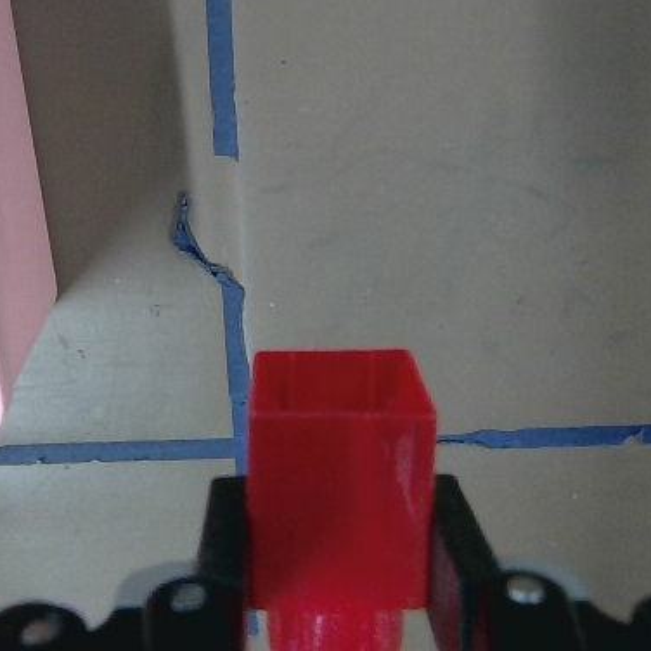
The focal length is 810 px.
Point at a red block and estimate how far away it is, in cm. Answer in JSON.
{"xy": [341, 482], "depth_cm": 13.2}
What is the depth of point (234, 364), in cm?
36.0
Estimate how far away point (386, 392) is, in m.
0.152
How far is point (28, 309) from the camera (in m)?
0.300
